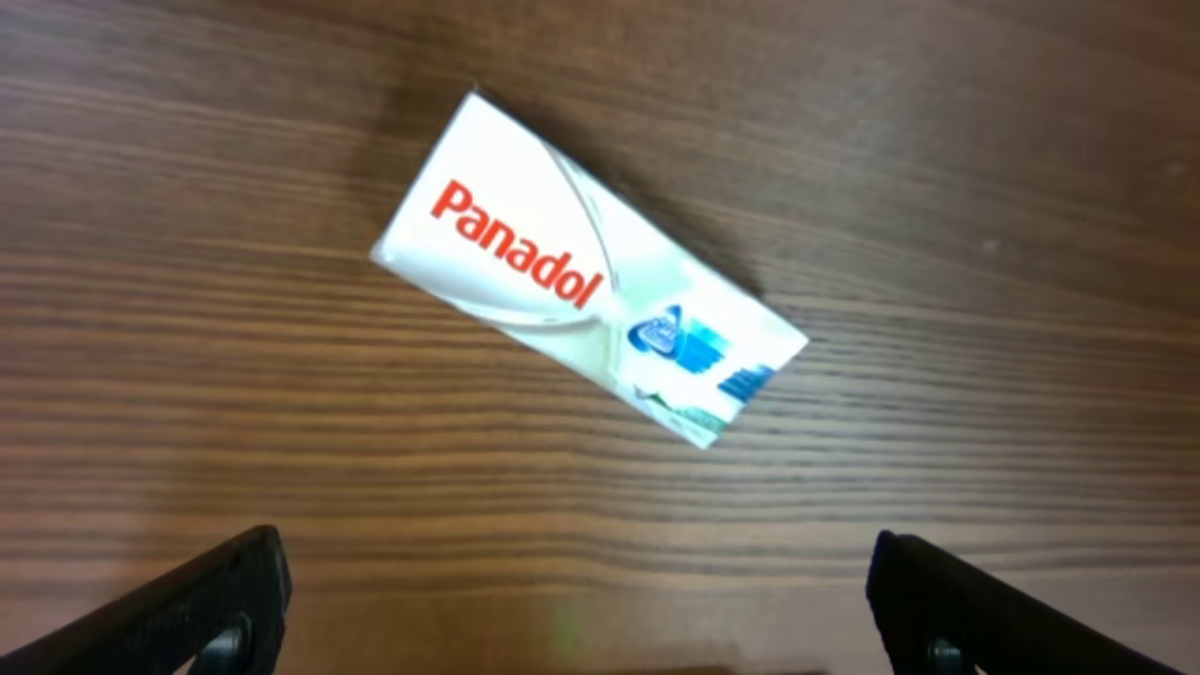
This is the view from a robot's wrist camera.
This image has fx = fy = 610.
Would you mind estimating how wide the white Panadol box at pixel (514, 237) is?
[A] 0.047 meters [B] 0.033 meters [C] 0.069 meters
=> A
Checking: how far is the white Panadol box at pixel (514, 237) from my camera right now?
[A] 0.158 meters [B] 0.279 meters
=> A
In the real world, how long is the white Panadol box at pixel (514, 237)?
[A] 0.180 meters [B] 0.117 meters [C] 0.050 meters [D] 0.076 meters
=> B
